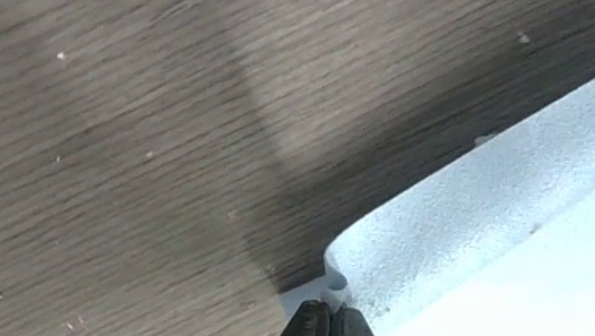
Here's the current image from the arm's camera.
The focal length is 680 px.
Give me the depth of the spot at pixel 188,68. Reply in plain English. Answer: Its depth is about 5.5 inches.
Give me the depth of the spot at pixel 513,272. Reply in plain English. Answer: Its depth is about 7.3 inches.
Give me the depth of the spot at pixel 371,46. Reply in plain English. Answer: Its depth is about 5.8 inches.
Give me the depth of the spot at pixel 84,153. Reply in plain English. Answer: Its depth is about 5.6 inches.
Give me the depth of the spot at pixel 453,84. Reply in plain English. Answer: Its depth is about 6.2 inches.
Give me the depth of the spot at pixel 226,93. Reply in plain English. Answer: Its depth is about 5.7 inches.
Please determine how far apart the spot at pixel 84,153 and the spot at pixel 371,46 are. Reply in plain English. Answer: Around 2.5 inches.
